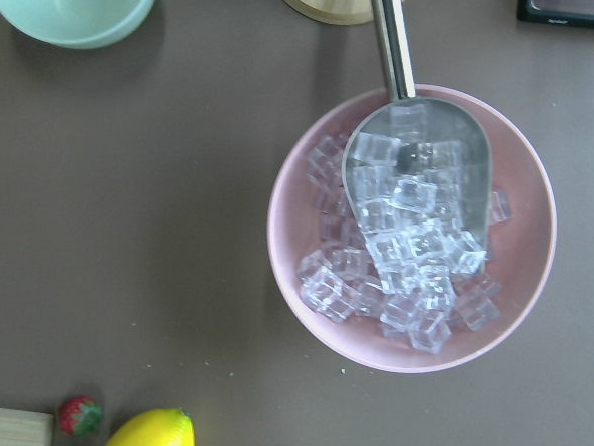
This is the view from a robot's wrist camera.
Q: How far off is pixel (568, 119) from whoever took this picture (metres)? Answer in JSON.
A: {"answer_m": 0.42}
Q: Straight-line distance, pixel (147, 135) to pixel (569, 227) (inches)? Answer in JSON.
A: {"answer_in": 15}
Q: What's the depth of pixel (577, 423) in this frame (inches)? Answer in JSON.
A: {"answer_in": 17}
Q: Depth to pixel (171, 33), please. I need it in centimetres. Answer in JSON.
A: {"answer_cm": 42}
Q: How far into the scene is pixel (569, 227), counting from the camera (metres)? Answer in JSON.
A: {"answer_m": 0.42}
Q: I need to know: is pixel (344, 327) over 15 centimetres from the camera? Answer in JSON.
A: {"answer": true}
